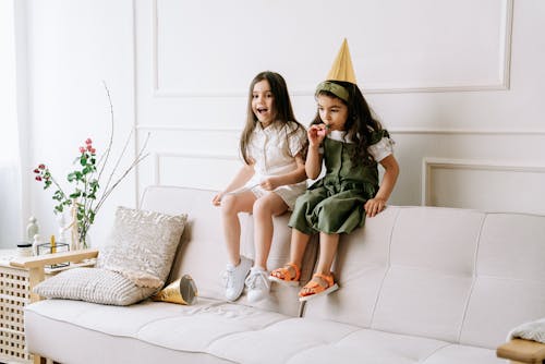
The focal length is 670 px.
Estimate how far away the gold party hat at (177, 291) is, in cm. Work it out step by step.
Endpoints: (153, 300), (190, 275)
Physical span ~ 17.8 cm
Span in pixels = sqrt((190 - 153)**2 + (300 - 275)**2) = 45 px
Distance from the camera = focal length * physical span / span in pixels = 670 * 17.8 / 45 = 265.0 cm
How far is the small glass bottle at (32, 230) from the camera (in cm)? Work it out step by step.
Endpoints: (32, 215), (32, 242)
Physical span ~ 14.0 cm
Span in pixels = 242 - 215 = 27 px
Distance from the camera = focal length * physical span / span in pixels = 670 * 14.0 / 27 = 347.4 cm
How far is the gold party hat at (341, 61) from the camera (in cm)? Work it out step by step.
Endpoints: (344, 38), (344, 82)
Physical span ~ 16.9 cm
Span in pixels = 82 - 38 = 44 px
Distance from the camera = focal length * physical span / span in pixels = 670 * 16.9 / 44 = 257.3 cm
